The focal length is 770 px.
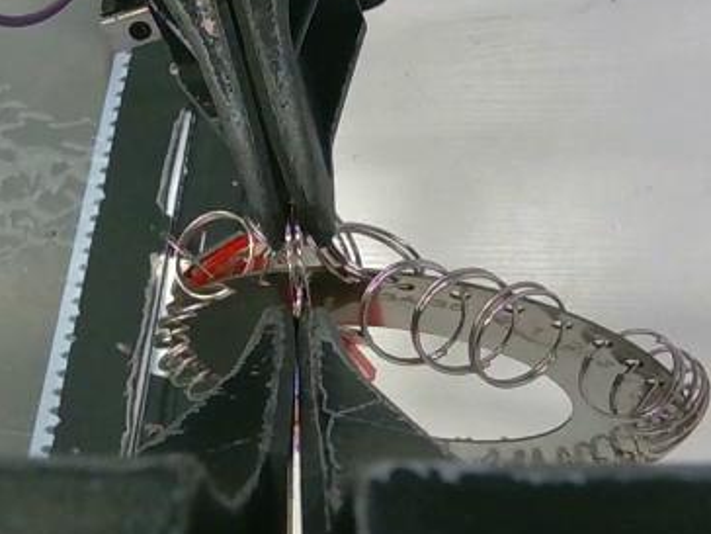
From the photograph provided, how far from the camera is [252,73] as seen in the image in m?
0.15

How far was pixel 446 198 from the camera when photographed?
0.42 metres

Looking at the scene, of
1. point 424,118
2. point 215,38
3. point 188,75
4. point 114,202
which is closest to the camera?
point 215,38

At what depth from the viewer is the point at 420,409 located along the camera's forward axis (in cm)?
39.3

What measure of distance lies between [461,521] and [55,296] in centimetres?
46.5

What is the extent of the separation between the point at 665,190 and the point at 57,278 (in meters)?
0.35

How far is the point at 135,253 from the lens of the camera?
0.45 meters

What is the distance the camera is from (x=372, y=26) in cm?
46.6

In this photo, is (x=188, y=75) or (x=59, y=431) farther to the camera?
(x=59, y=431)

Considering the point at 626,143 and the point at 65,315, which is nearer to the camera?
the point at 626,143

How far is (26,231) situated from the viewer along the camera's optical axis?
0.48 meters

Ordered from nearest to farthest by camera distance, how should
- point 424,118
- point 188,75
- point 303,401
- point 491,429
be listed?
point 303,401 < point 188,75 < point 491,429 < point 424,118

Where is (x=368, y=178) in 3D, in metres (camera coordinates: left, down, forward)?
(-0.007, -0.051, 0.437)

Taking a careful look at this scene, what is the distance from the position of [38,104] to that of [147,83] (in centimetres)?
8.4

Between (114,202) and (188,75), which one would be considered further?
(114,202)

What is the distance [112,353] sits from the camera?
439 millimetres

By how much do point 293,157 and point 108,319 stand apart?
1.087 feet

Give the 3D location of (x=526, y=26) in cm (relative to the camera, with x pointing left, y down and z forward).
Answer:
(-9.8, -13.9, 44.2)

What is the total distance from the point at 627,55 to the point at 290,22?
315mm

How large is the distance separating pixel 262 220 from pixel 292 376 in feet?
0.17

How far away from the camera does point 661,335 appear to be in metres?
0.37

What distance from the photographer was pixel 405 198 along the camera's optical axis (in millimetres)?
429

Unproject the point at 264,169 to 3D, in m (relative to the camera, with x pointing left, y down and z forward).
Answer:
(0.018, -0.019, 0.149)
